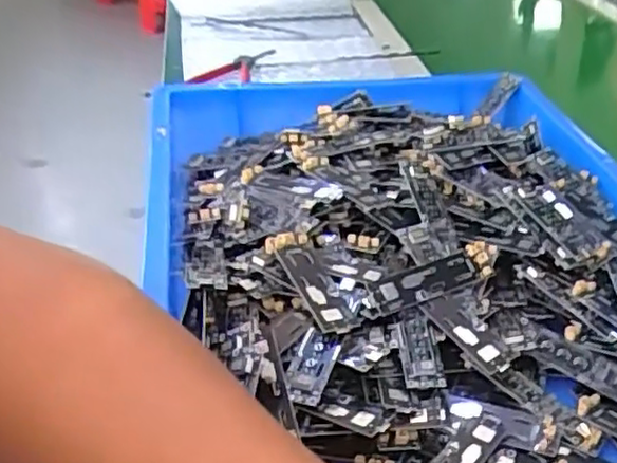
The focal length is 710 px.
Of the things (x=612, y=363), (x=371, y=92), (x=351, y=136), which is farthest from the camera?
(x=371, y=92)

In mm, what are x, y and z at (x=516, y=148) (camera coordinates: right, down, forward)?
(183, -74, 620)

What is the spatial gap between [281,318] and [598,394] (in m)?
0.20

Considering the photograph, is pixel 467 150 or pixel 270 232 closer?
pixel 270 232

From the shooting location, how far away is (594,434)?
382 millimetres

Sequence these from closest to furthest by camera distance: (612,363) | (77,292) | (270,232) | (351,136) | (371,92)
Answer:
(77,292) < (612,363) < (270,232) < (351,136) < (371,92)

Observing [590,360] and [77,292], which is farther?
[590,360]

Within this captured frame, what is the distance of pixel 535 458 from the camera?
375mm

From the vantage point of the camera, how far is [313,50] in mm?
1121

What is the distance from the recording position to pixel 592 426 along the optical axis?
388 millimetres

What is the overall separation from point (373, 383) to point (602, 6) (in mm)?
1187

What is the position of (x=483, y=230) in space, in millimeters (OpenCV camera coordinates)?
(129, -1, 518)

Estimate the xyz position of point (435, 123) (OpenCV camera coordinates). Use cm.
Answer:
(11.8, -9.8, 66.1)

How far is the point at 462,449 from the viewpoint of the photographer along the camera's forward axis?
37.7 cm

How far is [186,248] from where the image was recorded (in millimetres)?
513

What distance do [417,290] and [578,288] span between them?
12.0 centimetres

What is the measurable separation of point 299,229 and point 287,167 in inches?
4.29

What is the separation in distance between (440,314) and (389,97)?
1.041ft

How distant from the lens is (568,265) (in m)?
0.50

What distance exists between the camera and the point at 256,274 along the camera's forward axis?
0.47 metres

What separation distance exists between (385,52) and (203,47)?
310 mm

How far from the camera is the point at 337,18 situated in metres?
1.23

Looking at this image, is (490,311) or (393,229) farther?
(393,229)
